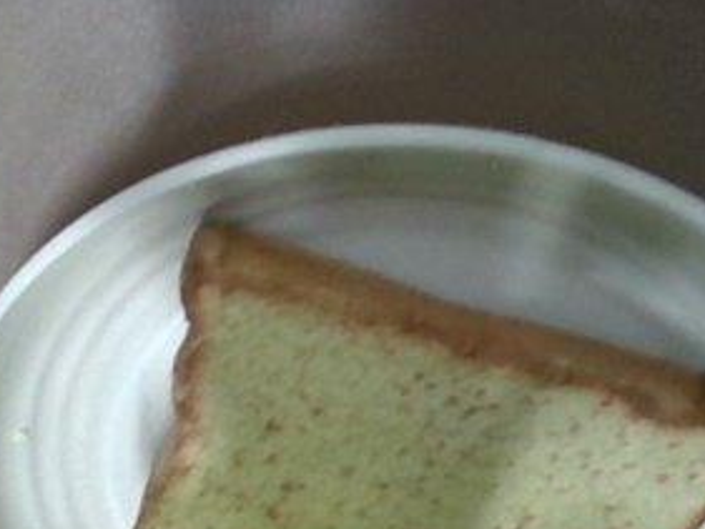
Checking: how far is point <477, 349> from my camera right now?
The distance from the camera to point <477, 349> is 17.9 cm.
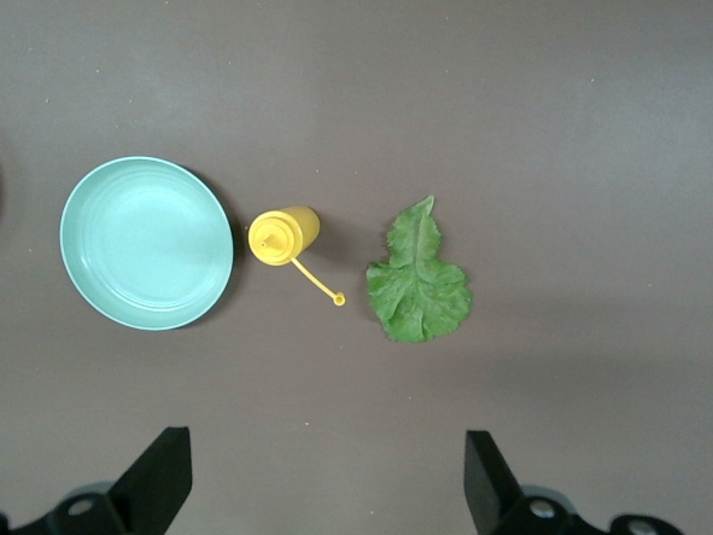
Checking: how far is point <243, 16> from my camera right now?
The distance from the camera to point <243, 16> is 50.4 cm.
